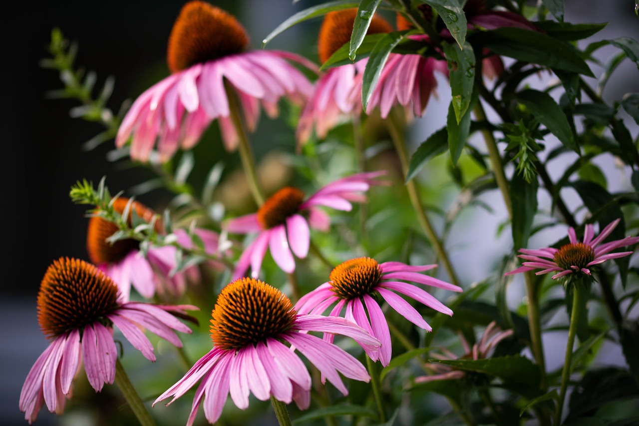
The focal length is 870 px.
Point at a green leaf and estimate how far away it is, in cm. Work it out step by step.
Position in the image: (534, 49)
Opposite edges: (478, 34), (591, 72)
Apparent size = sqrt((591 - 478)^2 + (72 - 34)^2) = 119 px
True size: about 5.1 cm
Distance = focal length * true size / apparent size = 870 * 5.1 / 119 = 37.3 cm
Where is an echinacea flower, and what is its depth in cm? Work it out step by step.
Position in the image: (264, 352)
Opposite edges: (155, 400), (368, 333)
Apparent size = sqrt((368 - 155)^2 + (400 - 333)^2) = 223 px
True size: about 8.4 cm
Distance = focal length * true size / apparent size = 870 * 8.4 / 223 = 32.8 cm
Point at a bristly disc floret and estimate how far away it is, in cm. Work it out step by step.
Position in the image: (250, 314)
Opposite edges: (210, 327), (290, 301)
Apparent size = sqrt((290 - 210)^2 + (327 - 301)^2) = 84 px
True size: about 3.3 cm
Distance = focal length * true size / apparent size = 870 * 3.3 / 84 = 34.2 cm
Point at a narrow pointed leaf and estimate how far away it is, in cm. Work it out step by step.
Position in the image: (460, 76)
Opposite edges: (458, 45), (459, 123)
Apparent size = sqrt((459 - 458)^2 + (123 - 45)^2) = 78 px
True size: about 3.1 cm
Distance = focal length * true size / apparent size = 870 * 3.1 / 78 = 34.6 cm
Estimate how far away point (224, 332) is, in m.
0.336
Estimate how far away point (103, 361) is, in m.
0.364
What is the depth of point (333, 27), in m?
0.490
